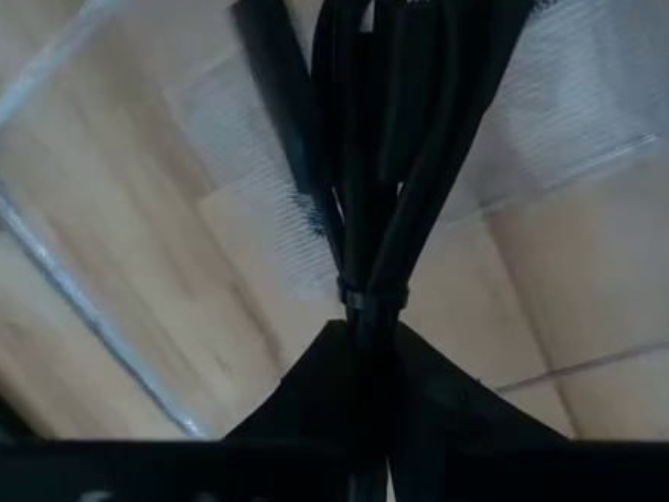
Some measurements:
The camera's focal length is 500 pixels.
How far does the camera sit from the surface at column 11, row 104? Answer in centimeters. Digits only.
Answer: 25.4
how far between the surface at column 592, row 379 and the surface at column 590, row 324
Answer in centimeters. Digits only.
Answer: 3.6
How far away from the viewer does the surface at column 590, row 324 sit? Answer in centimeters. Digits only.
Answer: 25.1
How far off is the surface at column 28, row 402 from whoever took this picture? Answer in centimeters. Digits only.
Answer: 35.6
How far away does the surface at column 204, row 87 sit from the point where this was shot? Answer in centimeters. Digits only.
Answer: 23.4
